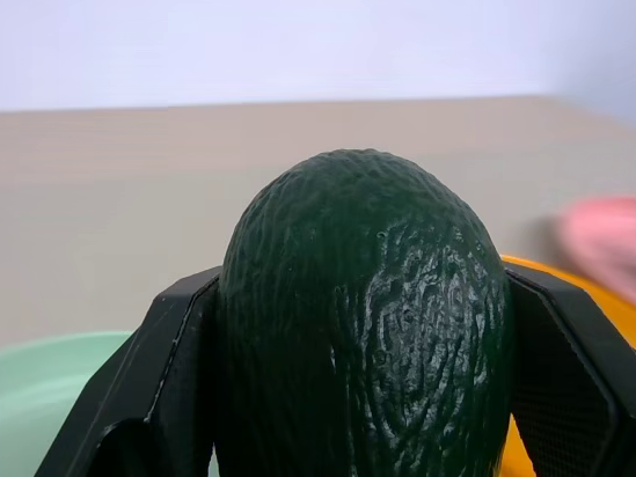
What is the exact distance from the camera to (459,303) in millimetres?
68

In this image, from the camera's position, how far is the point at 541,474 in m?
0.073

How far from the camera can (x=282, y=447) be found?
0.204 ft

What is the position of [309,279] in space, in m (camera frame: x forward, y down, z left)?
(0.067, 0.006, 0.001)

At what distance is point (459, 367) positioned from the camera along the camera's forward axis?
0.065 m

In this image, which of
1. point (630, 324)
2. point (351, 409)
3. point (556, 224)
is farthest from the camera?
point (556, 224)

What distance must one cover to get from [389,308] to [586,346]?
0.093 ft

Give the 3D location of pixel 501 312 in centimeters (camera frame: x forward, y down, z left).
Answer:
(7.3, 1.2, -2.9)

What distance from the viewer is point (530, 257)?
32.7 centimetres

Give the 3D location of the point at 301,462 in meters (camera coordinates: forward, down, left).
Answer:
(0.061, 0.030, 0.002)

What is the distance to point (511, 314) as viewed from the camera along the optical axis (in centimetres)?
7.7

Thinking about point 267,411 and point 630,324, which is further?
point 630,324

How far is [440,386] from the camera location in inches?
2.48

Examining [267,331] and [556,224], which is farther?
[556,224]

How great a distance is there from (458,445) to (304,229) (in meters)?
0.038

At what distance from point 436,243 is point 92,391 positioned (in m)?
0.054

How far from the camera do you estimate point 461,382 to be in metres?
0.064

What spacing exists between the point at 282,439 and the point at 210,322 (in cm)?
2.5

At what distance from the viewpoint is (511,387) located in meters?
0.074

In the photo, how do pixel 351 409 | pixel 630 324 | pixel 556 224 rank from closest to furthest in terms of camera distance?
1. pixel 351 409
2. pixel 630 324
3. pixel 556 224

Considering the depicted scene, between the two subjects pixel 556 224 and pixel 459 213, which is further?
pixel 556 224

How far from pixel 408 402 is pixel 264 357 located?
0.069 feet

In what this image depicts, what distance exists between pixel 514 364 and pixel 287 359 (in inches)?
1.56
